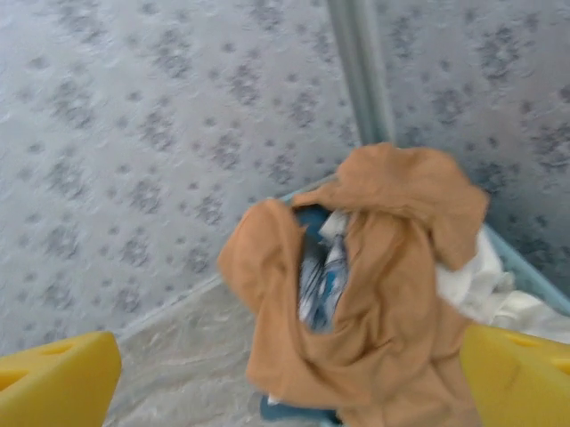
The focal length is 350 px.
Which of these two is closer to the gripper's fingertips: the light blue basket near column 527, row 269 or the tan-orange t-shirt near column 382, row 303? tan-orange t-shirt
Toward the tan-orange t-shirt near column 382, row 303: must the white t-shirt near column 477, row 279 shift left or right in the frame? left
